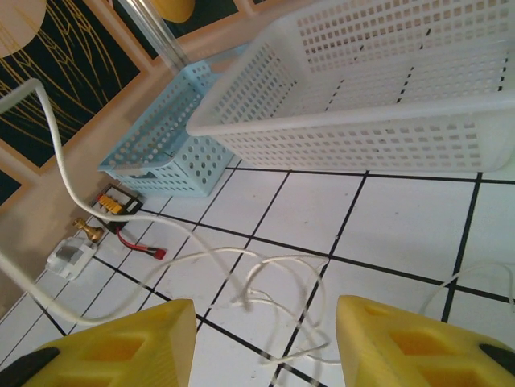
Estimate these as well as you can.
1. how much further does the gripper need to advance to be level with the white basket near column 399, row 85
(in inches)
Estimated 13.7 inches.
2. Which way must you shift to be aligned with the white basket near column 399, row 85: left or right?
Looks like right.
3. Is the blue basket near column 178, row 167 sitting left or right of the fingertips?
Left.
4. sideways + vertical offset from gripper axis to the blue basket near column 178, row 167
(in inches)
Move the gripper 4.1 inches left and 3.0 inches down.
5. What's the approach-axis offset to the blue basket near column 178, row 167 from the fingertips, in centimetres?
Around 31.2 centimetres forward.
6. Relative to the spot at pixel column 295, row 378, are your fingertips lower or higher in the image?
In the image, the fingertips appear higher than the spot at pixel column 295, row 378.
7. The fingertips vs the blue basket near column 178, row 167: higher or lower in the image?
The fingertips are lower in the image.
